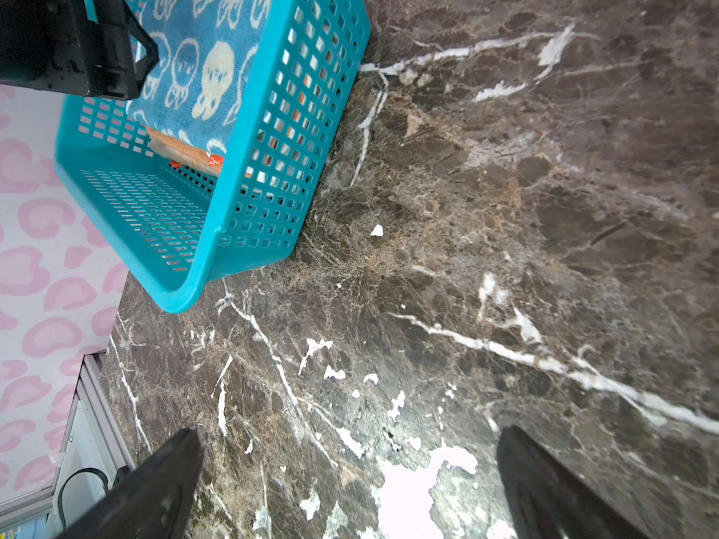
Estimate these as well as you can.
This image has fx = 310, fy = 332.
> The spot at (x=193, y=447) closer than the spot at (x=142, y=350)? (yes/no)
yes
> The spot at (x=657, y=71) closer than the spot at (x=601, y=523)? (yes/no)
no
> The spot at (x=119, y=431) closer than the spot at (x=295, y=401)? (yes/no)
no
> In this picture, how far from the camera is the spot at (x=199, y=421)? [inches] A rough figure will do.
13
> Any idea how far the spot at (x=295, y=401) is from the spot at (x=142, y=350)? [inches] A rough figure will do.
11
> Please determine how far apart the spot at (x=601, y=523) and the spot at (x=193, y=447) are. [inches] A rough figure will do.
4
